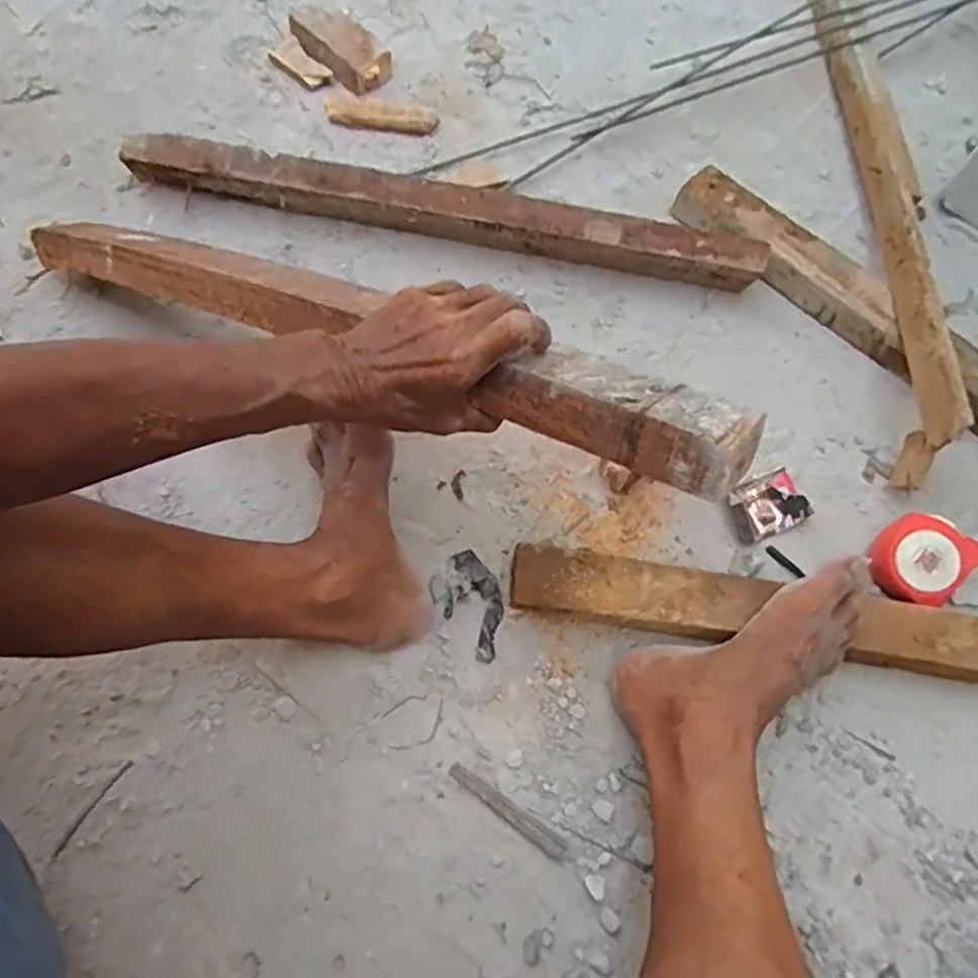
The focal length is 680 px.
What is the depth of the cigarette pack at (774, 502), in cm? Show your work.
Edge pixels: (732, 528), (807, 497)
Physical size ≈ 7.6 cm
Apparent size = √((807 - 732)² + (528 - 497)²) = 81 px
Distance from the camera = focal length · physical size / apparent size = 680 · 7.6 / 81 = 63.8 cm
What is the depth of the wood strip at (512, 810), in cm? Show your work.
Edge pixels: (452, 765), (565, 855)
Physical size ≈ 11.0 cm
Apparent size = √((565 - 452)² + (855 - 765)²) = 144 px
Distance from the camera = focal length · physical size / apparent size = 680 · 11.0 / 144 = 51.9 cm
